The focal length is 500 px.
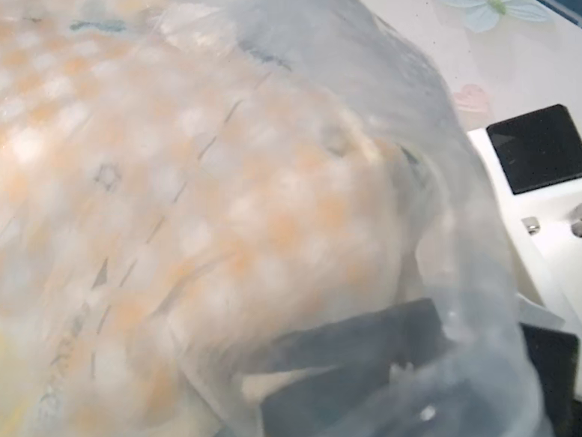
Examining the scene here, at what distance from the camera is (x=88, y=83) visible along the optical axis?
24.8cm

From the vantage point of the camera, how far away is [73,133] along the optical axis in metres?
0.234

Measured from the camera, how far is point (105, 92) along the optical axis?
0.246 metres

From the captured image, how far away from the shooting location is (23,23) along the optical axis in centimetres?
26.8

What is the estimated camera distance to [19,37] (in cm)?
26.1

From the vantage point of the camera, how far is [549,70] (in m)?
0.459
